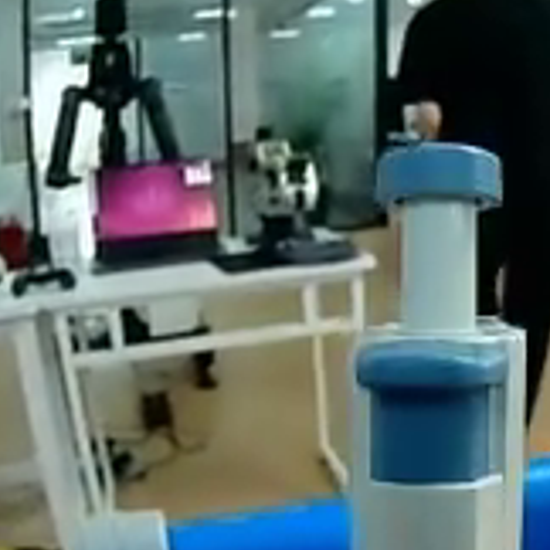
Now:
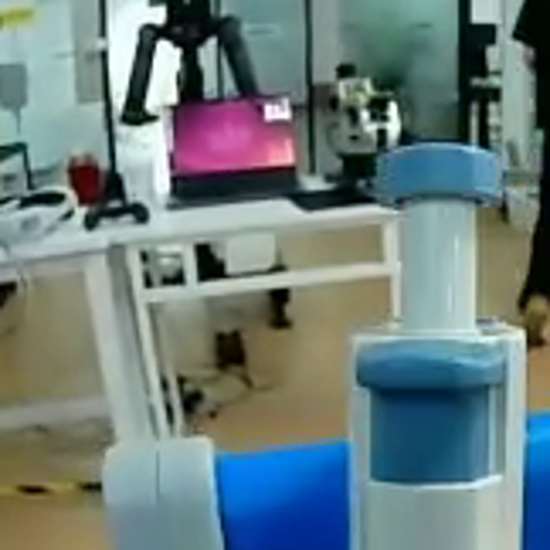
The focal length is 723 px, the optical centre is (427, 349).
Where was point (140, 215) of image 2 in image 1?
[67, 281]
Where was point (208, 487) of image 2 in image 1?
[161, 544]
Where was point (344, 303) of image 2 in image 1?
[269, 364]
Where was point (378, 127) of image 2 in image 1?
[296, 189]
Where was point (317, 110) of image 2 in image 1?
[237, 170]
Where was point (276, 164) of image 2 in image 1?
[197, 228]
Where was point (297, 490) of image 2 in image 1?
[245, 547]
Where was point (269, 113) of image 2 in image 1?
[190, 177]
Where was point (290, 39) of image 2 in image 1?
[209, 97]
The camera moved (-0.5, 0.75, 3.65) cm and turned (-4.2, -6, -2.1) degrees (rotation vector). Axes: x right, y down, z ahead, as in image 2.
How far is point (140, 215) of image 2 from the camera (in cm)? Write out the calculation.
In image 1: (67, 281)
Lens distortion: too large to triangulate
Estimated depth ≈ 153.3 cm
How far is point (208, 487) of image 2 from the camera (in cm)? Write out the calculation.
In image 1: (161, 544)
Lens distortion: too large to triangulate
Estimated depth ≈ 12.3 cm
